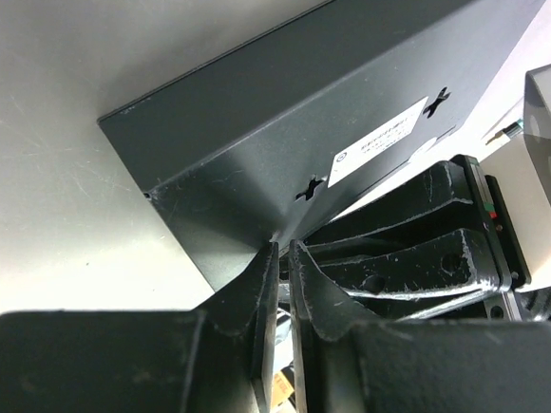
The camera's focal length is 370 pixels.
What distance separates point <79, 257> from the camera? I need it in centimetres. Leave out the unit.
12.2
Find the depth of point <41, 49>. I need it in centimetres. Leave out the unit.
6.7
What's the depth of point <92, 303> in this frame? I need it in centimetres. Leave out the unit.
15.0
Depth to point <418, 303>, please. I need it in centimetres. Leave out the unit.
15.7
How far is point <79, 257> to point <392, 141>? I need it in centimetres. Leave out the unit.
12.3
I want to know how far point <439, 190> is from the camera. I need it in centimetres. Leave out the unit.
15.0
Who's closer to the camera, point <259, 318> or point <392, 141>?
point <259, 318>
